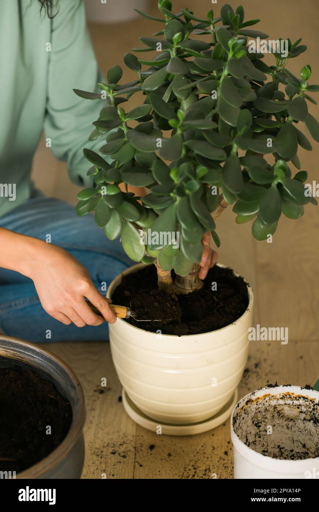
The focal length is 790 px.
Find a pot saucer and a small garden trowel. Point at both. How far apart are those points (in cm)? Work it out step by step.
Pot saucer: pixel (178, 428), depth: about 128.9 cm
Small garden trowel: pixel (122, 312), depth: about 119.2 cm
Difference in the image plane: about 21.2 cm
Depth difference = 128.9 - 119.2 = 9.7 cm
Distance = sqrt(difference in the image plane^2 + depth difference^2) = sqrt(21.2^2 + 9.7^2) = 23.3 cm
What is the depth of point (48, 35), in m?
1.403
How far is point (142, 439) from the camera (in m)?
1.312
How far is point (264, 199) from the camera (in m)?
1.027
